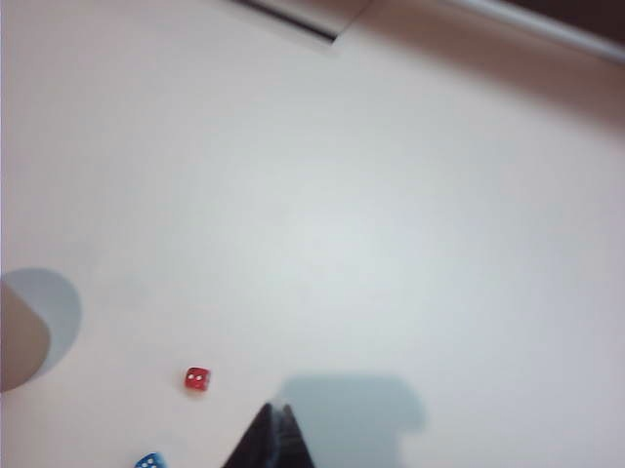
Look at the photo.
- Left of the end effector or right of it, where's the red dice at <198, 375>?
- left
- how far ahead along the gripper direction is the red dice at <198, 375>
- 12.1 centimeters
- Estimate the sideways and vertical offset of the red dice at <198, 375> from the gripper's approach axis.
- left 6.6 centimeters and down 13.3 centimeters
